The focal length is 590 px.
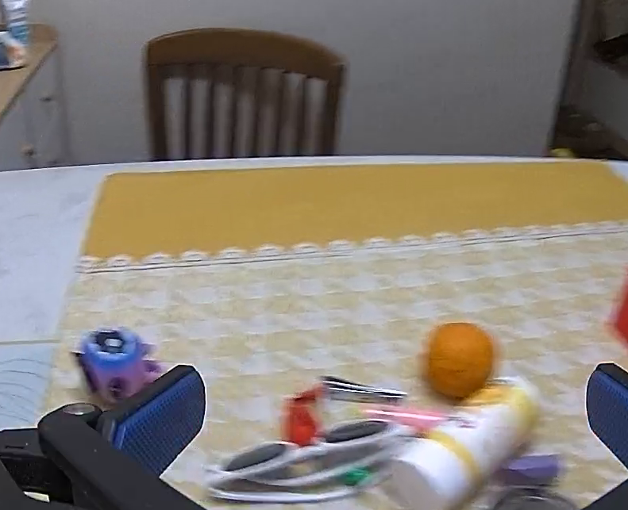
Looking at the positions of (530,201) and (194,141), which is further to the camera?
(194,141)

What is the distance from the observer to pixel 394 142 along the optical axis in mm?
1499

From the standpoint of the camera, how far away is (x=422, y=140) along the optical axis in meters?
1.516

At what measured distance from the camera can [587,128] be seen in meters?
2.905

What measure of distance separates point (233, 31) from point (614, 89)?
2458 mm

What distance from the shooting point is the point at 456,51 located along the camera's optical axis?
139.3cm

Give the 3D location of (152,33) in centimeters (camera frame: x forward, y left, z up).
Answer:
(121.8, 36.9, 48.0)

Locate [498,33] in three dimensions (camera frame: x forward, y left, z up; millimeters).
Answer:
(1389, -461, 566)

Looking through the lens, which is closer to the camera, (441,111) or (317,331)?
(317,331)

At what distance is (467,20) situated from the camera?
1.350 metres

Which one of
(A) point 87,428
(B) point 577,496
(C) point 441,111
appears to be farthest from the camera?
(C) point 441,111

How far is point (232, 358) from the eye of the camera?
1.448ft

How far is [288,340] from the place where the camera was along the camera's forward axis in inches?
18.13

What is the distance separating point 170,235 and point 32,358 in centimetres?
19.6

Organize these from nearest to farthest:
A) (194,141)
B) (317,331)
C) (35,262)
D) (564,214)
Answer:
(317,331), (35,262), (564,214), (194,141)

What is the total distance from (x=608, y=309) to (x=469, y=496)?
26.2 cm

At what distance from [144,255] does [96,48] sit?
34.19 inches

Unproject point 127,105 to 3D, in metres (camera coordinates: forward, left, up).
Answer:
(1.297, 0.437, 0.338)

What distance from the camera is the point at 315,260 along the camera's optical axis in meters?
0.554

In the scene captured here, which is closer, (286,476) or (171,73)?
(286,476)

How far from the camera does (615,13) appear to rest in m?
2.853

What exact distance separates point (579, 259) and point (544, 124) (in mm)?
1125

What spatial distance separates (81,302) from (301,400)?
0.731 feet
